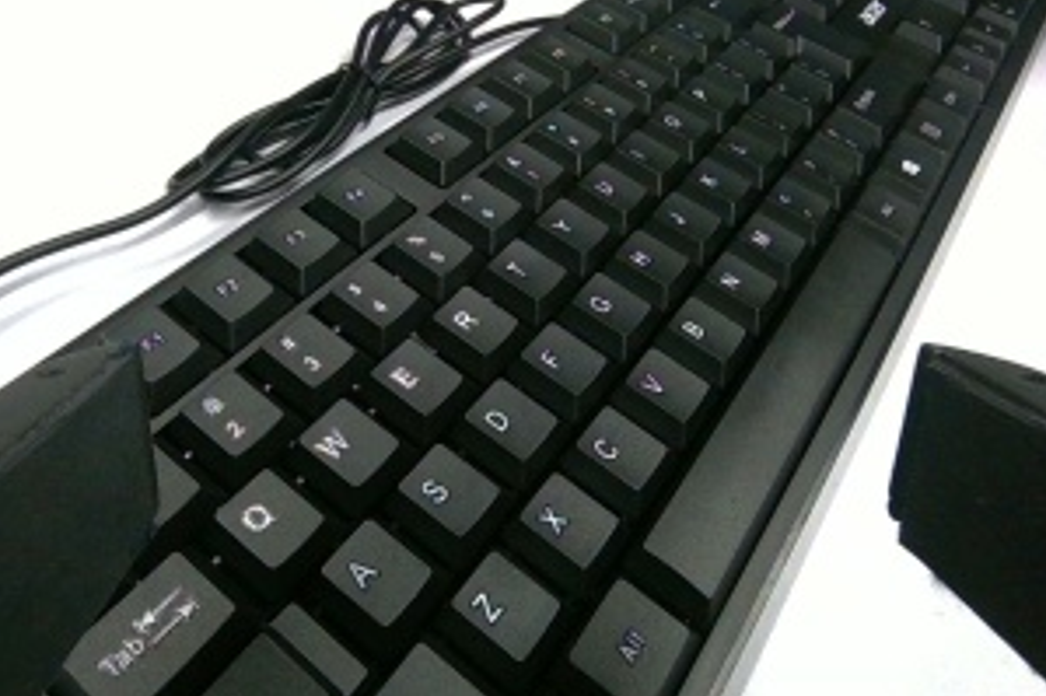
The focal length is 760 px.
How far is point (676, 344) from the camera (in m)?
0.162
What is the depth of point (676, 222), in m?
0.184
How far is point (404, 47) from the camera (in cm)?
25.2
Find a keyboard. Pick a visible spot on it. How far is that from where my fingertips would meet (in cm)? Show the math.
Where the fingertips would meet: at (519, 368), depth ≈ 11.4 cm
Keyboard: at (512, 361), depth ≈ 15.5 cm
Ahead = object depth - fingertip depth = 15.5 - 11.4 = 4.1 cm
Right of the fingertips ≈ 0.2 cm
Down from the fingertips ≈ 0.1 cm
Straight-line distance = √(ahead² + right² + down²) = √(4.1² + 0.2² + 0.1²) = 4.1 cm
